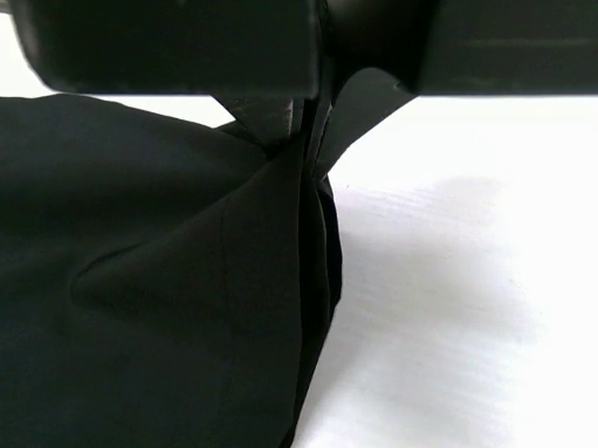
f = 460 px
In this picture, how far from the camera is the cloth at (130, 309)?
6.3 inches
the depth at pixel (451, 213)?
7.7 inches
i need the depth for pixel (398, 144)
9.0 inches
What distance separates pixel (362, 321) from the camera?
6.3 inches
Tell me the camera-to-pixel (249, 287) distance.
6.3 inches
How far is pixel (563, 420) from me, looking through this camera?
5.3 inches
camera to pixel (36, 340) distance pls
6.1 inches
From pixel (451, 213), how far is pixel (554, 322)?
2.3 inches
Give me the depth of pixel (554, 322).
6.2 inches
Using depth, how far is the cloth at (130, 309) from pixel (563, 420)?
5.5 inches
